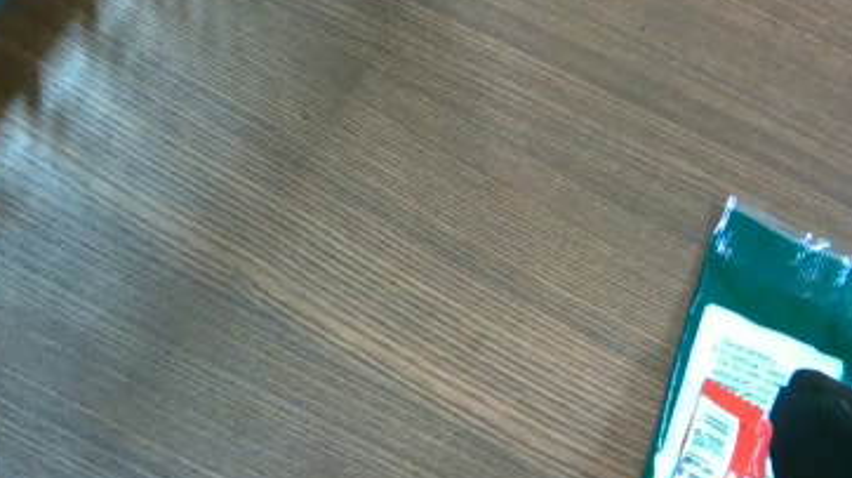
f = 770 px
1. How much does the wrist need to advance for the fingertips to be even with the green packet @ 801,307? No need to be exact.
7 inches
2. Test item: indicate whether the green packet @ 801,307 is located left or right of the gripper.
right
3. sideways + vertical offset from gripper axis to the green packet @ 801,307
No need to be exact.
right 6 inches and down 4 inches
